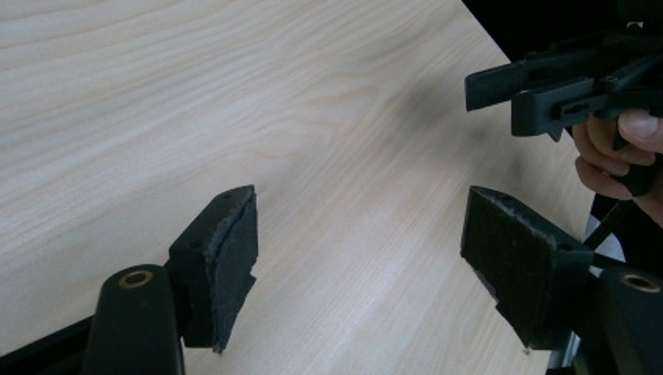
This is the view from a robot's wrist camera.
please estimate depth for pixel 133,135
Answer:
0.168 m
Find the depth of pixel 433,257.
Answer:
0.231 m
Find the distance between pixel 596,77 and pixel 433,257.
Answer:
0.159 m
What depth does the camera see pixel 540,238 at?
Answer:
0.060 m
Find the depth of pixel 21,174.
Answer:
0.142 m
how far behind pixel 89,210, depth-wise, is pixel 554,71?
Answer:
0.073 m
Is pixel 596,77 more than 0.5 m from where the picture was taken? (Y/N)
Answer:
N
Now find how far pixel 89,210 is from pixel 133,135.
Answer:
0.042 m
